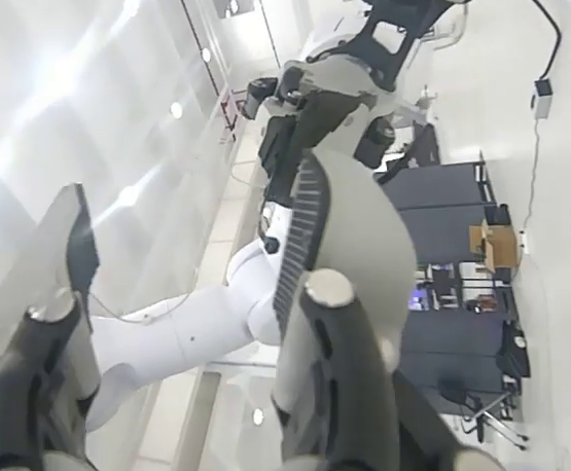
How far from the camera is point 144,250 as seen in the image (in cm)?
621.6

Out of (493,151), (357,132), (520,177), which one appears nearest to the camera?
(357,132)

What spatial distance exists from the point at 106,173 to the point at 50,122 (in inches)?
39.75

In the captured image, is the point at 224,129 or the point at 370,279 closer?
the point at 370,279

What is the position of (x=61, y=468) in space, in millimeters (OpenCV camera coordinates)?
(-32, 33, 64)

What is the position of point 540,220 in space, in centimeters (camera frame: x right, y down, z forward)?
(171.1, -14.6, 370.8)

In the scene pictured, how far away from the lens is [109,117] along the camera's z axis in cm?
553.1

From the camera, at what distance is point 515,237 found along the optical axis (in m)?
4.426

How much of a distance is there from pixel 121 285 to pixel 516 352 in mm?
4330

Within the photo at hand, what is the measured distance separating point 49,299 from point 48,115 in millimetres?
5646

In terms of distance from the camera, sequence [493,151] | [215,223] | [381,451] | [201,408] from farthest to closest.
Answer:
[215,223] → [201,408] → [493,151] → [381,451]

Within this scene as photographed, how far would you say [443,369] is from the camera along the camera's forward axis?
5086 mm

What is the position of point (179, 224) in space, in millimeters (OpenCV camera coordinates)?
(-1632, -185, 6713)

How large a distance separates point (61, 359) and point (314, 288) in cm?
4.6

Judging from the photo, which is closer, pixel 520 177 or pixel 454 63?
pixel 520 177

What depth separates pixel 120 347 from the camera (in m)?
0.522

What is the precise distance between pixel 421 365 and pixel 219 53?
17.092 ft

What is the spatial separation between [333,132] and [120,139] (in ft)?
19.864

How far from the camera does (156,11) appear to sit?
6.124 meters

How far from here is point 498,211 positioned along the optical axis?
4548mm

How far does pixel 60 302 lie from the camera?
0.256 ft

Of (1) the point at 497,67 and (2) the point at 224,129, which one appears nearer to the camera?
(1) the point at 497,67

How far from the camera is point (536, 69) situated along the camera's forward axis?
319.6 cm
